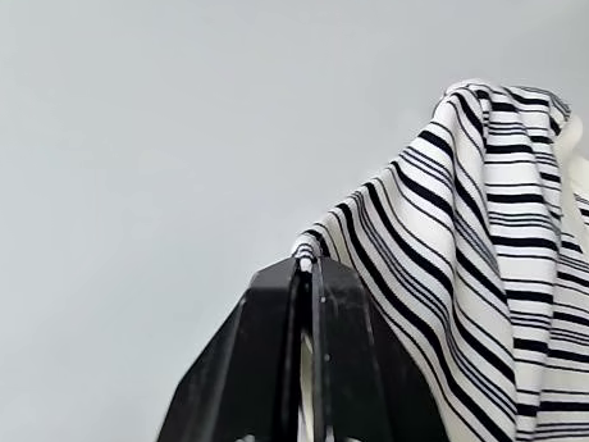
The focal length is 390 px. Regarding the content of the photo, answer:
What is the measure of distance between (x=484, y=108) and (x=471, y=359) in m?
0.112

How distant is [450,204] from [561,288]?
0.079 metres

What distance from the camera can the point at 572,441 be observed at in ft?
0.443

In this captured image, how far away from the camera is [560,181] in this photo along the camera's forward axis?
17.5 centimetres

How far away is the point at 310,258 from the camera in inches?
4.12

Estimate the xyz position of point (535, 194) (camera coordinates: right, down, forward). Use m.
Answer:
(0.099, -0.011, 0.155)

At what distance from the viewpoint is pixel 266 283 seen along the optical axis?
0.263 ft

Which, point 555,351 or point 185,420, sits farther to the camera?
point 555,351

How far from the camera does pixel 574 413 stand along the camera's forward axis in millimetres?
141

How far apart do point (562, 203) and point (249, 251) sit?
0.547 feet

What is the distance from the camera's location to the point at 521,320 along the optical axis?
130 mm

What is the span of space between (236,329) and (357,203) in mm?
67

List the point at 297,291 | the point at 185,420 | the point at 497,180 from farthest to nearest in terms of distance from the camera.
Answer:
the point at 497,180
the point at 297,291
the point at 185,420

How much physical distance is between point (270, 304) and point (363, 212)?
5.8cm

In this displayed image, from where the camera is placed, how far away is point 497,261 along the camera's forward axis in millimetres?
139

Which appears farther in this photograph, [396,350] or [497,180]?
[497,180]

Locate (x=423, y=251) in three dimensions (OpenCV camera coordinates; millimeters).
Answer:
(41, 10, 121)

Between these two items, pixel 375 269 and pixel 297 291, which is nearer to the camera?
pixel 297 291

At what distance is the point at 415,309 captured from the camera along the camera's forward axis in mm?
112

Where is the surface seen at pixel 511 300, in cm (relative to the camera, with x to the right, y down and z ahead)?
(7.8, 2.8, 13.3)

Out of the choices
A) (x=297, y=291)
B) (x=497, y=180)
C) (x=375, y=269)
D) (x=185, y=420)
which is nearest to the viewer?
(x=185, y=420)

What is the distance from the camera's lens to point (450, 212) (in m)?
0.130

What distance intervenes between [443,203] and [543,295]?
53mm
